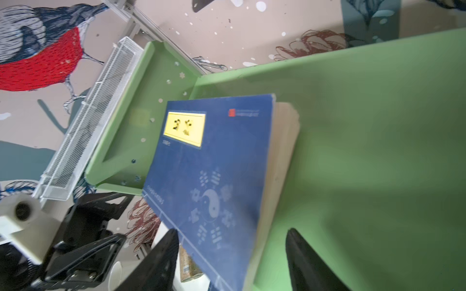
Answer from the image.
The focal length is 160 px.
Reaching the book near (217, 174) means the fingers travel ten millimetres left, seven millimetres up and forty-six millimetres forward.
